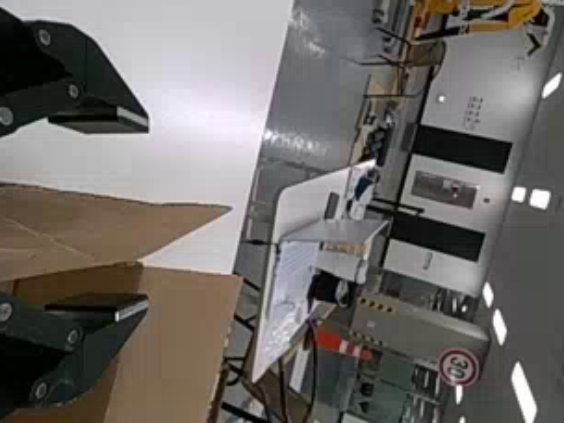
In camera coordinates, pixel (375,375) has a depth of 10.33 m.
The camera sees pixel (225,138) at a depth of 0.52 m.
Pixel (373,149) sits 5.45 m from the camera.
